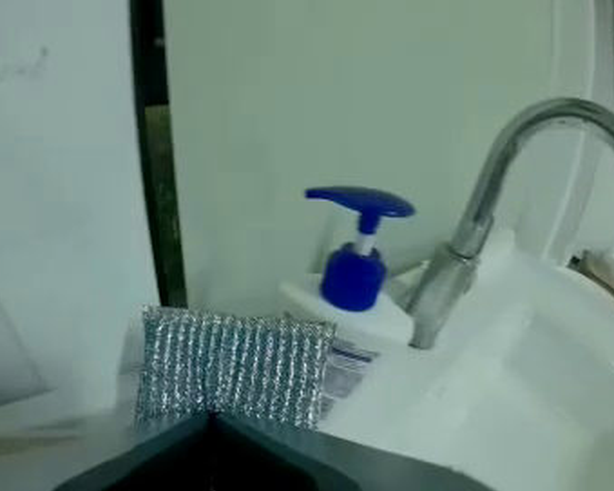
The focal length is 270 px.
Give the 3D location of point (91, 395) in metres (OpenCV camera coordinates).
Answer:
(-0.139, 0.101, 0.127)

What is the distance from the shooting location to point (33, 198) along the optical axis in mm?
87

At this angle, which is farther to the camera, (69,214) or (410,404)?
(410,404)

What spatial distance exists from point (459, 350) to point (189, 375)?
30.7 cm

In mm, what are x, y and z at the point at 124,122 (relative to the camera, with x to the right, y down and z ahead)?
(-81, -62, 105)

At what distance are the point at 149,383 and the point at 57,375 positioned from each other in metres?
0.10

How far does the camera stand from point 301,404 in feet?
0.35

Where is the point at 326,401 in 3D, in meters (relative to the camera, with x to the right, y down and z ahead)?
(0.017, 0.094, 0.156)

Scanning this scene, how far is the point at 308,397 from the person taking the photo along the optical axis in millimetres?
108

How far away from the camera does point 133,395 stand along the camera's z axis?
0.457 ft

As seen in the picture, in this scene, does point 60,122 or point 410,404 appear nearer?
point 60,122

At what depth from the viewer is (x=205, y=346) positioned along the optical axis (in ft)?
0.35

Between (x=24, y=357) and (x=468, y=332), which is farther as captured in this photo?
(x=468, y=332)

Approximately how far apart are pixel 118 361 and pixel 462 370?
1.173ft

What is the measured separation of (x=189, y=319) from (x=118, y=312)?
0.225 feet

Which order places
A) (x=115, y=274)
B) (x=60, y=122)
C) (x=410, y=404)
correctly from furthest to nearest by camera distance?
(x=410, y=404) > (x=115, y=274) > (x=60, y=122)

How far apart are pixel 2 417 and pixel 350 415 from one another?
26.8cm

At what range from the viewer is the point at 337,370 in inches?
5.67

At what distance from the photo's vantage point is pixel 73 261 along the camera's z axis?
0.360ft

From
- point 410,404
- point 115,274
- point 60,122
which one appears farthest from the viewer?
point 410,404

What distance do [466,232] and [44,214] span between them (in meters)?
0.31

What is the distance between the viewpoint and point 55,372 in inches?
4.57

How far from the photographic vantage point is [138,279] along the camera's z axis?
138 mm
